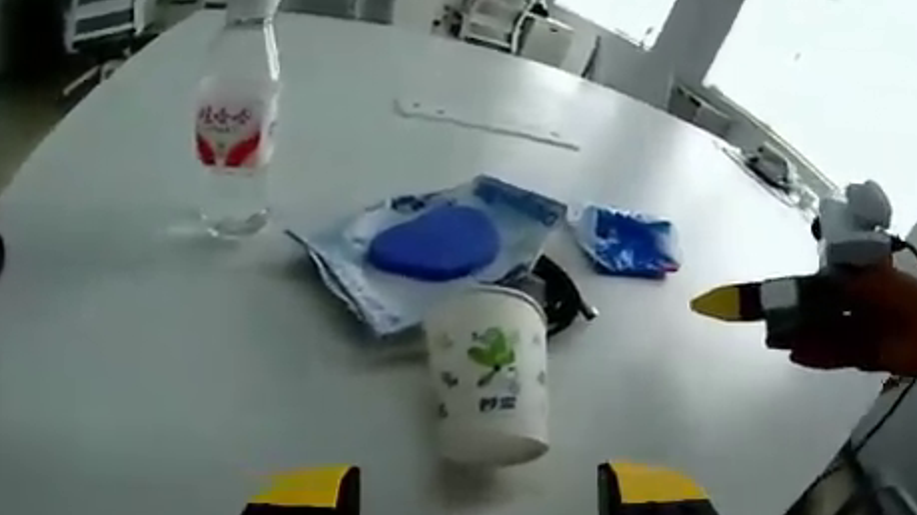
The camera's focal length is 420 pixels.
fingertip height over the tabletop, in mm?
87
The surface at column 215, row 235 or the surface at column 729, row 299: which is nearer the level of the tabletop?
surface at column 215, row 235
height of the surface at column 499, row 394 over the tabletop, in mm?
52
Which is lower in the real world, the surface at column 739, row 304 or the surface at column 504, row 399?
surface at column 504, row 399
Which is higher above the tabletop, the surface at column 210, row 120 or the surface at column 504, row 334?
surface at column 210, row 120
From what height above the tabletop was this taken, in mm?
202
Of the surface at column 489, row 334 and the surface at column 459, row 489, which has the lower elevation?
surface at column 459, row 489
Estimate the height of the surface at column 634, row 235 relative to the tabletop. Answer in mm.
15
